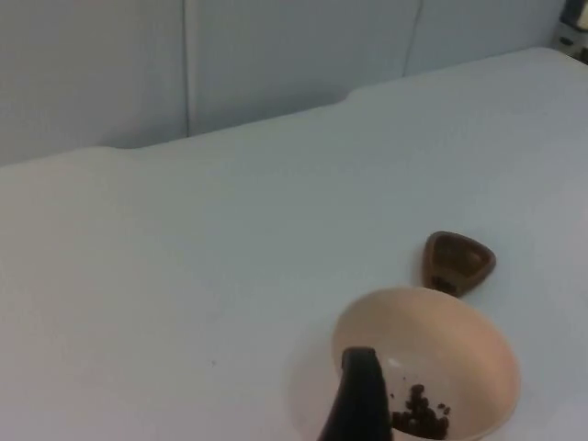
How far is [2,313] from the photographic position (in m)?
0.52

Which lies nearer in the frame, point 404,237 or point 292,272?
point 292,272

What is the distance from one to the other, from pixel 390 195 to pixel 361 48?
30.1 centimetres

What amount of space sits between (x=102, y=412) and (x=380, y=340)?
0.782 ft

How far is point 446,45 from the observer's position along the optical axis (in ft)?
3.28

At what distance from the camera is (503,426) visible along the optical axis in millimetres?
470

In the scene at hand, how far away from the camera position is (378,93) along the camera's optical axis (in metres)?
0.94

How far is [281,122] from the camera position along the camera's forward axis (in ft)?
2.76

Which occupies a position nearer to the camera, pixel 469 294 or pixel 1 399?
pixel 1 399

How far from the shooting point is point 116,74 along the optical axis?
0.70 metres

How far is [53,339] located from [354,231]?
0.33 metres

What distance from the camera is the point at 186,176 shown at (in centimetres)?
71.1

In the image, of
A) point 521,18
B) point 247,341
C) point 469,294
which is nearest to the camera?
point 247,341

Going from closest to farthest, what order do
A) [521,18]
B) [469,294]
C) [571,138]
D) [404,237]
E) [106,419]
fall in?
[106,419] → [469,294] → [404,237] → [571,138] → [521,18]

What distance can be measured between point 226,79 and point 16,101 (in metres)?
0.27

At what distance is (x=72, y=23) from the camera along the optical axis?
0.63 meters

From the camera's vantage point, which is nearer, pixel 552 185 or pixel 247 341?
pixel 247 341

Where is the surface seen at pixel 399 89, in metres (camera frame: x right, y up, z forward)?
(0.172, 0.240, 0.959)

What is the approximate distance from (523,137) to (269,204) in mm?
429

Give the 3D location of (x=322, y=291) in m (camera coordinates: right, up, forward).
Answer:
(0.025, -0.062, 0.572)

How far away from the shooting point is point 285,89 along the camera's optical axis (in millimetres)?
861

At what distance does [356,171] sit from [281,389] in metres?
0.36

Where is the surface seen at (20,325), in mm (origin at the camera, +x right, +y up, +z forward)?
(-249, -85, 510)
